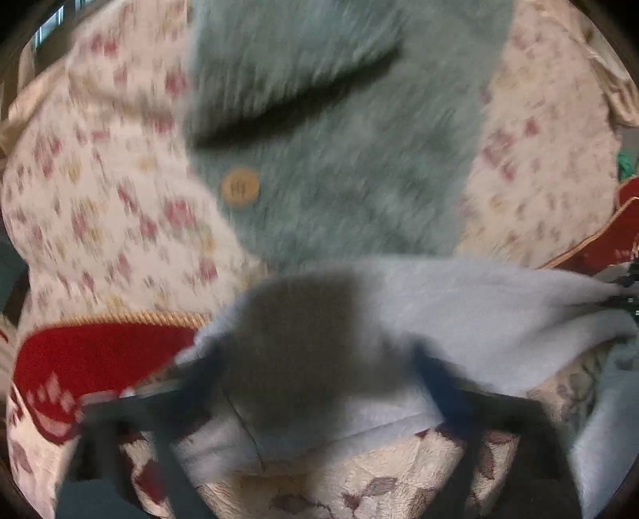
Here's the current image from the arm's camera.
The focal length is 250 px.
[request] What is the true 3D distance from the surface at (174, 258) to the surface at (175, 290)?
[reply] 2.6 centimeters
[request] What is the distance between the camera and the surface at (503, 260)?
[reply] 22.2 centimeters
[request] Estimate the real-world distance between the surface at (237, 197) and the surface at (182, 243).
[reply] 5.6 centimeters
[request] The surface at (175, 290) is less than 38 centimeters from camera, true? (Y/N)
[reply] Y
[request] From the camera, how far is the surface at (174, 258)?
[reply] 16.9 centimeters
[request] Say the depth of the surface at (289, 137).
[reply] 15.0 centimeters
